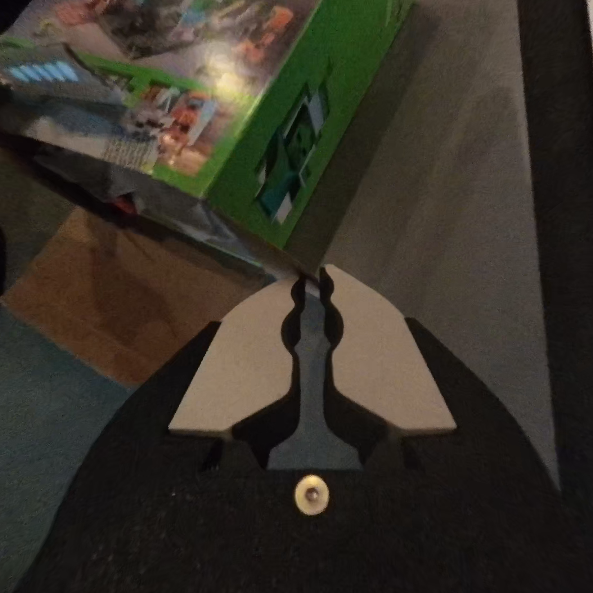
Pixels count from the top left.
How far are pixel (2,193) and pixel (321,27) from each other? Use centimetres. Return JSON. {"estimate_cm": 32.6}
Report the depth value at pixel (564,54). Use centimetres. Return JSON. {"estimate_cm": 19.0}
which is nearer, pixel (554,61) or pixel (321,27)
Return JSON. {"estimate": "pixel (321,27)"}
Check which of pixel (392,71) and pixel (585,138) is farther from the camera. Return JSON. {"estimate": "pixel (392,71)"}
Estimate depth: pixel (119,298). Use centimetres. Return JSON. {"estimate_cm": 22.4}
